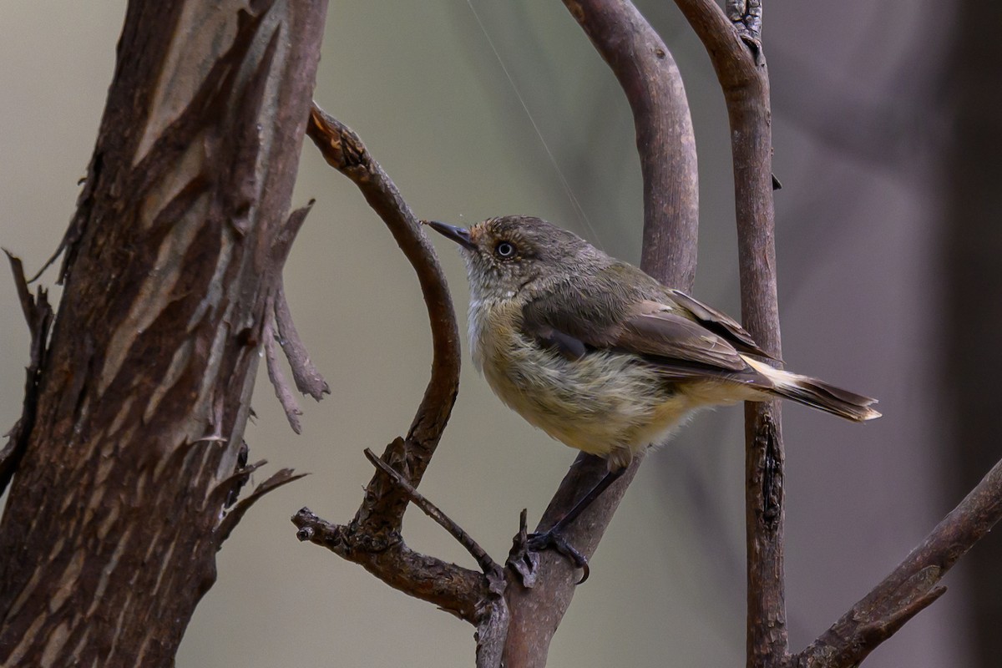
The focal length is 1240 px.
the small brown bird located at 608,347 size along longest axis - 98 mm
